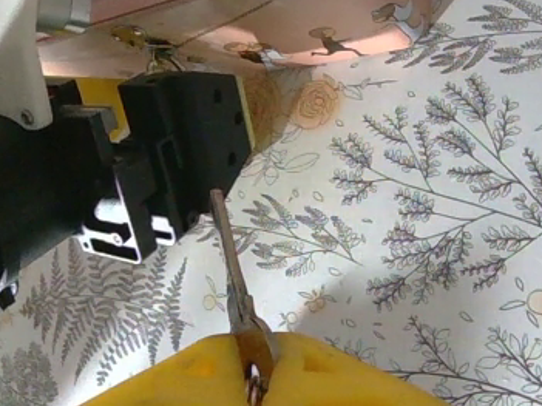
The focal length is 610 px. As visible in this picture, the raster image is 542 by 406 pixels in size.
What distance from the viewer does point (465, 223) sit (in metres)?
0.248

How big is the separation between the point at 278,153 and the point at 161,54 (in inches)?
3.13

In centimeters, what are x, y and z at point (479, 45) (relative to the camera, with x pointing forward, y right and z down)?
(25.8, 9.0, -6.8)

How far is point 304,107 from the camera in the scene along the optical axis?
1.011ft

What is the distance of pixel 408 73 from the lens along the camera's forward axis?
0.905 ft

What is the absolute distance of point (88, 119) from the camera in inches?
8.08

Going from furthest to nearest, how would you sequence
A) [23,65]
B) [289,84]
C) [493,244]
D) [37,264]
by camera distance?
1. [37,264]
2. [289,84]
3. [493,244]
4. [23,65]

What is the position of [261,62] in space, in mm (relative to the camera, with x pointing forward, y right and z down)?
(312, -5, -74)

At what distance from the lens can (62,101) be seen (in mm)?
226

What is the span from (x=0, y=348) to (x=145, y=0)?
0.932 ft

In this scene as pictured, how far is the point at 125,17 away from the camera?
27.0 cm

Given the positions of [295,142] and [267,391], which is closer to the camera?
[267,391]

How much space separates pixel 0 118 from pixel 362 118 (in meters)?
0.160

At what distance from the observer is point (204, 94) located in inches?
9.01

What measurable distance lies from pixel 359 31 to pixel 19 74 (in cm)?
14.3

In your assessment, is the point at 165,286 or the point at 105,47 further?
the point at 165,286

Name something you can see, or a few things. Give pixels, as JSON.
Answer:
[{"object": "key", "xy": [235, 274]}]

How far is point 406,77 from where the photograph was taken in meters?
0.276
